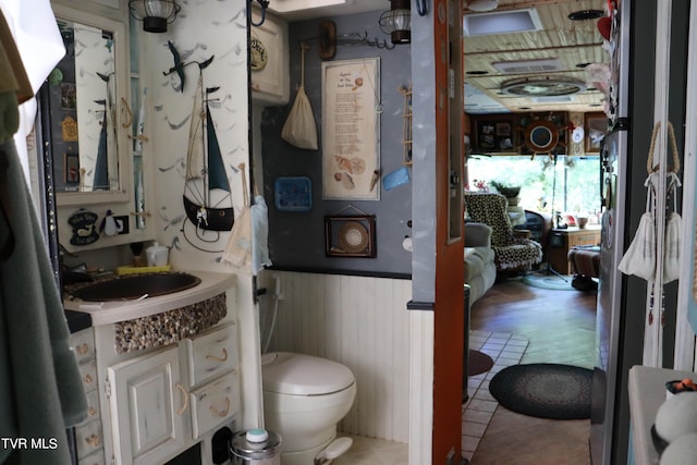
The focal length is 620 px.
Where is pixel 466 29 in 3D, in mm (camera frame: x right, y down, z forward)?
(783, -1342, 4129)

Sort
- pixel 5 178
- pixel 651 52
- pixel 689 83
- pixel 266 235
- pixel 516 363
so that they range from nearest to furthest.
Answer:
pixel 5 178, pixel 689 83, pixel 651 52, pixel 266 235, pixel 516 363

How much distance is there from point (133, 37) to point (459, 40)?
4.71 ft

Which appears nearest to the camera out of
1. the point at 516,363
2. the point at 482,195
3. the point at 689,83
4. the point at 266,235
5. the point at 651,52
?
the point at 689,83

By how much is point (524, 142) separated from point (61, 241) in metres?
8.09

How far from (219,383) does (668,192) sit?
1.77 meters

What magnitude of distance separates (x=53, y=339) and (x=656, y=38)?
215 cm

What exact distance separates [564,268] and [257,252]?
7023 mm

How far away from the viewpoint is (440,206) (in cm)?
255

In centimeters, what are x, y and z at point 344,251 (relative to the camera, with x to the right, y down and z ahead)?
(-2, 10, 344)

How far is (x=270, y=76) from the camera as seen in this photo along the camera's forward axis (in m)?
3.25

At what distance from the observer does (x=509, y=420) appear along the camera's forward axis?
3664 mm

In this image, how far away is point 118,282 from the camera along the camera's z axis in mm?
2459

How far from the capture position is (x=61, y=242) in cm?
238

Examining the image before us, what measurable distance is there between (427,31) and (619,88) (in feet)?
2.50

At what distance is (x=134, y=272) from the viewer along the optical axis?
102 inches

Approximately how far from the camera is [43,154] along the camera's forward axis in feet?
5.70

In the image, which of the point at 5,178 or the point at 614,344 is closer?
the point at 5,178

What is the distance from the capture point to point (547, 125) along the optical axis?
920 cm

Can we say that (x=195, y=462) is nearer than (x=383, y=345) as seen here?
Yes

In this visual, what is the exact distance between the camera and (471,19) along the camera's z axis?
13.1ft

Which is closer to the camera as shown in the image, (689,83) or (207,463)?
(689,83)

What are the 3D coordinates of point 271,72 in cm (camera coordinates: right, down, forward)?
(-40, -84, 326)
